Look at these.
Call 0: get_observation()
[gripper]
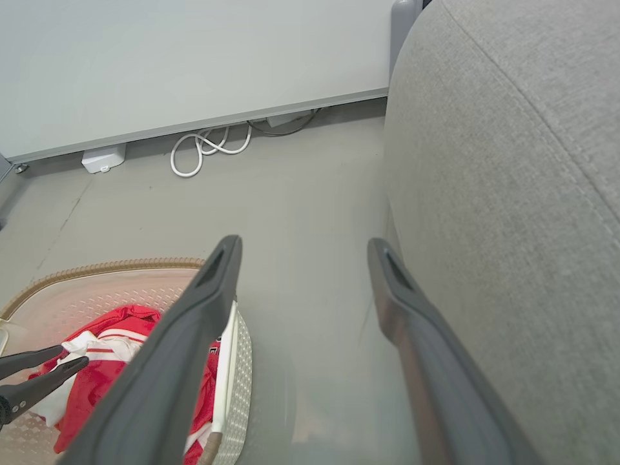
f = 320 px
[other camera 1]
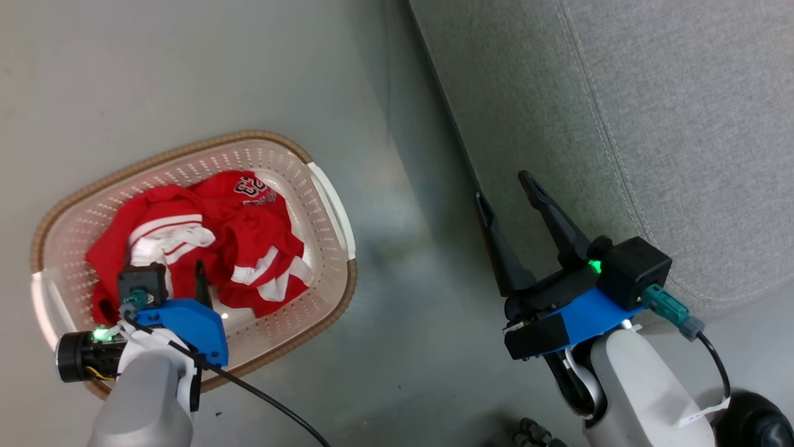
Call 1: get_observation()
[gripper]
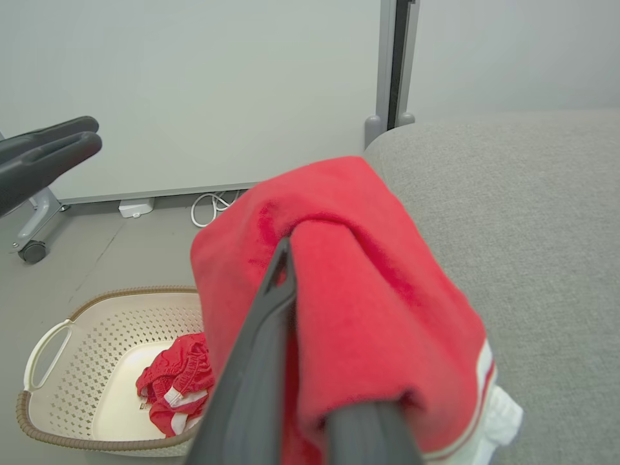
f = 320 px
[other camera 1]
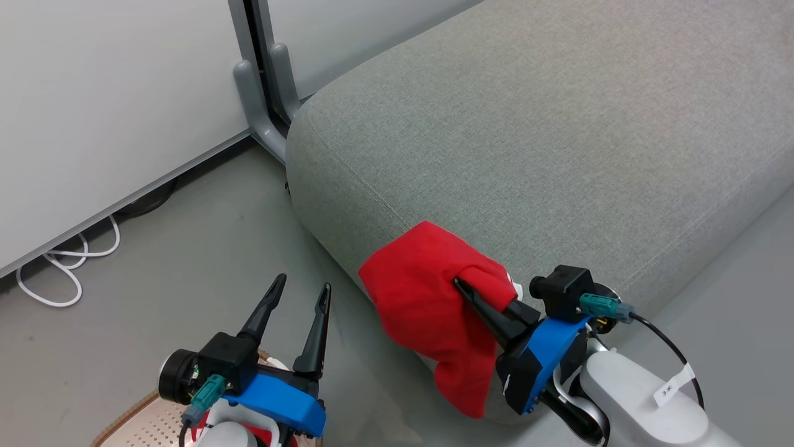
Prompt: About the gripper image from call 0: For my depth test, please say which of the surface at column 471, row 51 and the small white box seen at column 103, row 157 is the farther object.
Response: Seen from the camera, of the surface at column 471, row 51 and the small white box seen at column 103, row 157 the further one is the small white box seen at column 103, row 157.

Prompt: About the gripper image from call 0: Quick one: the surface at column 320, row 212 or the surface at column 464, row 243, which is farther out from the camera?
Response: Of the surface at column 464, row 243 and the surface at column 320, row 212, the camera is farther from the surface at column 320, row 212.

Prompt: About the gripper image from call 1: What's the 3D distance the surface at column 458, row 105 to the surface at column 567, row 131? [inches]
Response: The distance separating the surface at column 458, row 105 and the surface at column 567, row 131 is roughly 15.8in.

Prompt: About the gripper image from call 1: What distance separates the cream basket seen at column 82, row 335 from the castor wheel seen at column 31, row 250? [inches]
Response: Going straight from the cream basket seen at column 82, row 335 to the castor wheel seen at column 31, row 250 covers 19.8in.

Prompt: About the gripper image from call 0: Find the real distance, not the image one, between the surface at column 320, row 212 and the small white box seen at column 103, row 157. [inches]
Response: The segment joining the surface at column 320, row 212 and the small white box seen at column 103, row 157 has a length of 22.4in.

